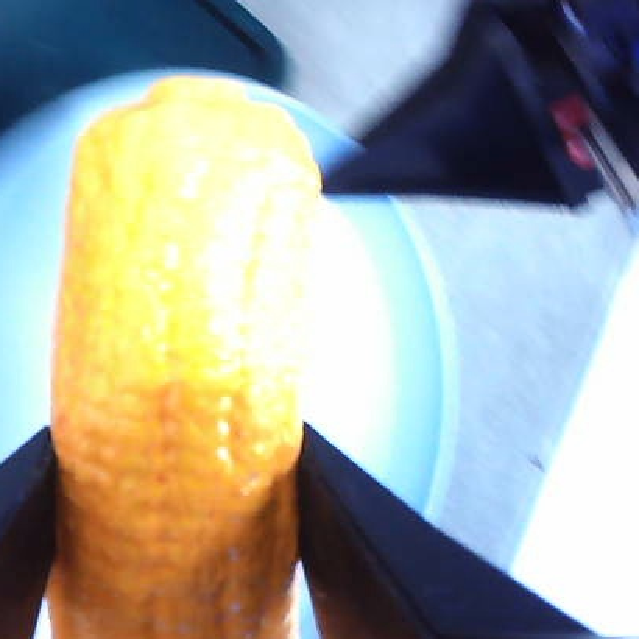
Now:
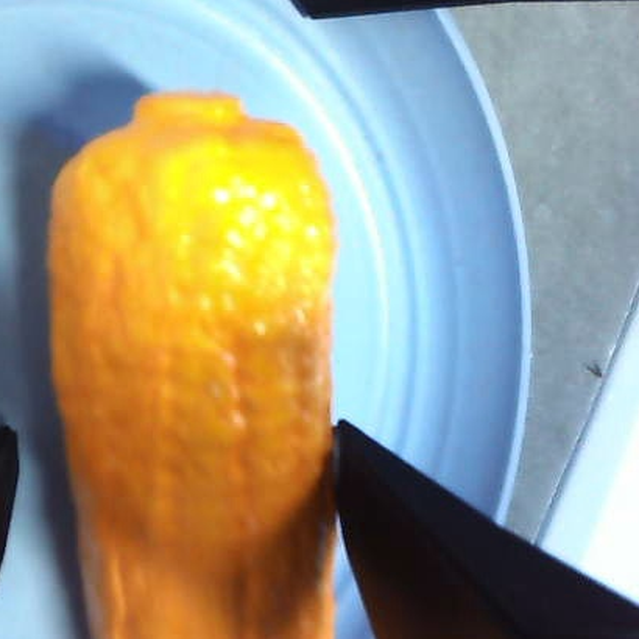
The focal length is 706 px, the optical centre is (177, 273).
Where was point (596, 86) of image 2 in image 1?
[531, 245]
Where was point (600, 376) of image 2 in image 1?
[540, 466]
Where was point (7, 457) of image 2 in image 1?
on the gripper
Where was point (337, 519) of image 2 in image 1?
on the gripper
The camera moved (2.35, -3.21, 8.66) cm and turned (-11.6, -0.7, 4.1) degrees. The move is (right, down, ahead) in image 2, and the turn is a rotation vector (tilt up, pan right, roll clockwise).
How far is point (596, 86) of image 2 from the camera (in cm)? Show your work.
Same point in image 1: (531, 245)
Lens distortion: small
With the camera's turn undone = (531, 245) rotated by (11.6, 0.7, -4.1) degrees = (546, 71)
Shift in x = 546 - 596 = -50 px
Pixels from centre = 546 - 177 = 369 px
Depth = (focal length * move right - pixels from centre * move ahead) / shift = (706 * 2.35 - 369 * 8.66) / (-50) = (1659.1 - 3195.54) / (-50) = -1536.44 / (-50) = 30.7 cm
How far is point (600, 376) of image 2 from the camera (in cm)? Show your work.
Same point in image 1: (540, 466)
Lens distortion: small
With the camera's turn undone = (540, 466) rotated by (11.6, 0.7, -4.1) degrees = (547, 294)
Shift in y = 294 - 376 = -82 px
Pixels from centre = 294 - 273 = 21 px
Depth = (focal length * move down - pixels from centre * move ahead) / shift = (706 * (-3.21) - 21 * 8.66) / (-82) = (-2266.26 - 181.86) / (-82) = -2448.12 / (-82) = 29.9 cm
